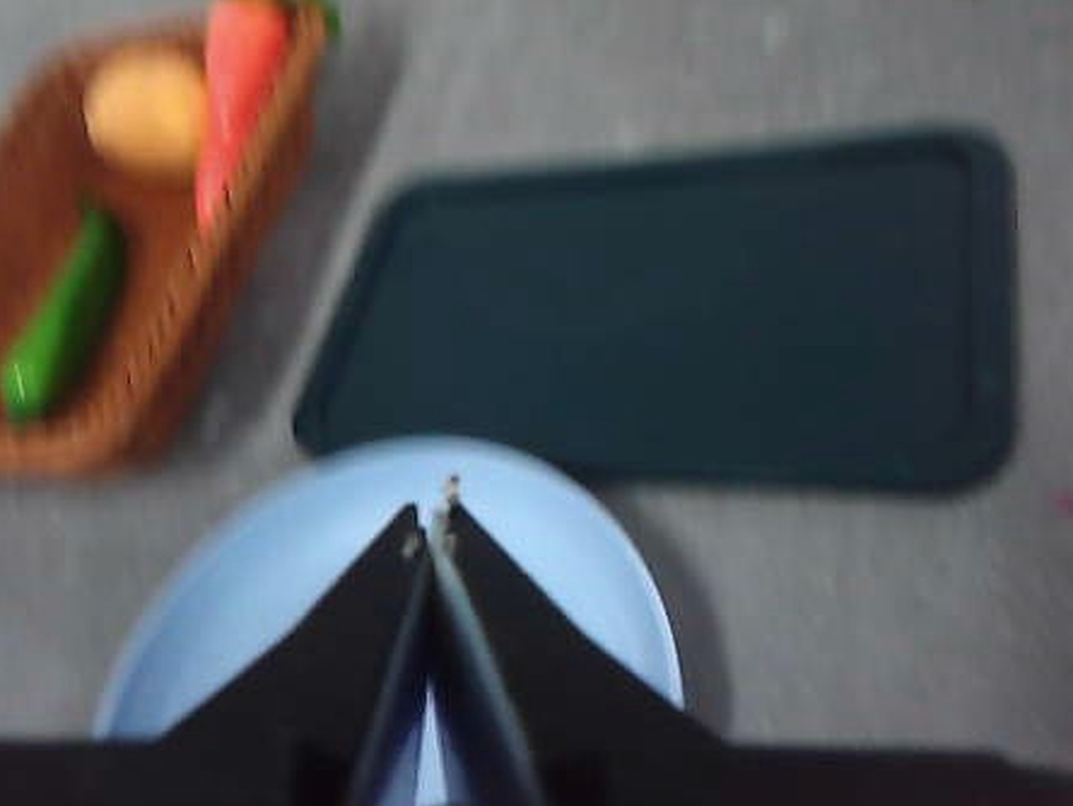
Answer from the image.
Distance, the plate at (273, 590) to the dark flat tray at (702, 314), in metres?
0.195 m
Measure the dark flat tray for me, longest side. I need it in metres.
0.272 m
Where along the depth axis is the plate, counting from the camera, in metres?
0.415 m
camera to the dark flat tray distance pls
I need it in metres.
0.418 m
